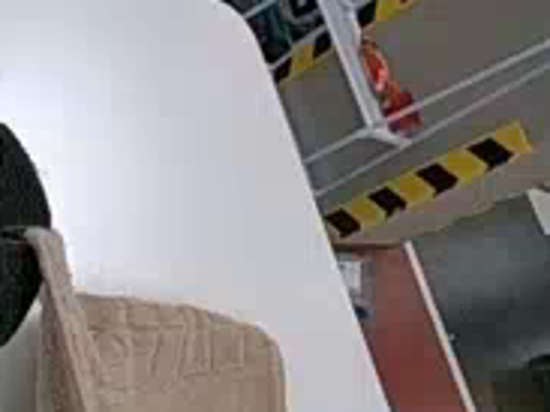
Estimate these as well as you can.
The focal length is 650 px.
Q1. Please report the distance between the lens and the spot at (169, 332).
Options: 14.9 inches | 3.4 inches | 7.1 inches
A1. 14.9 inches

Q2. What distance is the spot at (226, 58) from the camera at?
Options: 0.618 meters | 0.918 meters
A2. 0.618 meters

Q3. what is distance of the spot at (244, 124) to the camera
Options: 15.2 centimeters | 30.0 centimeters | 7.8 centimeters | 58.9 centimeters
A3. 58.9 centimeters

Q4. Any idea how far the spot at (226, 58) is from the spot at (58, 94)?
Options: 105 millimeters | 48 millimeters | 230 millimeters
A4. 230 millimeters

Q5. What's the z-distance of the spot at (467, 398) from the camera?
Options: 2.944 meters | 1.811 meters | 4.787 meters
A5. 2.944 meters

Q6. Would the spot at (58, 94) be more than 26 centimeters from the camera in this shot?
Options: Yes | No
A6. Yes

